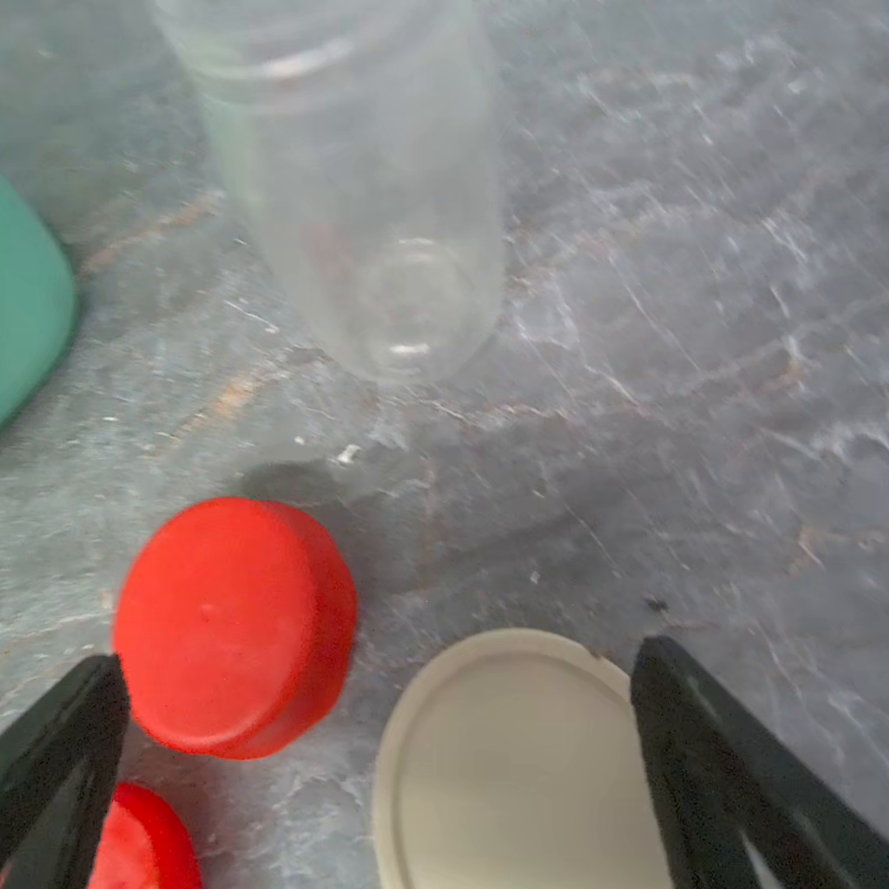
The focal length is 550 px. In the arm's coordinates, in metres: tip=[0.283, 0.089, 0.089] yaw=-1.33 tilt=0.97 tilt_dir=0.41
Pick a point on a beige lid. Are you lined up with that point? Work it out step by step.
Beige lid: at (513, 761)
Spot straight below the gripper: (433, 699)
Gap right in the picture ≈ 0.021 m
Gap up in the picture ≈ -0.014 m
Picture right, in the arm's axes = (cos(yaw), sin(yaw)) = (cos(-1.33), sin(-1.33)) = (0.238, -0.971)
Picture up, in the arm's axes = (-sin(yaw), cos(yaw)) = (0.971, 0.238)
Move = gap right × picture right + gap up × picture up = 0.021 × (0.238, -0.971) + (-0.014) × (0.971, 0.238) = (-0.009, -0.024) m
Goal = tip + move = (0.283, 0.089) + (-0.009, -0.024) = (0.274, 0.065) m
Distance to move = √((-0.009)² + (-0.024)²) = 0.026 m
Lined up (within 0.02 m)? 0.026 ≥ 0.02, so no
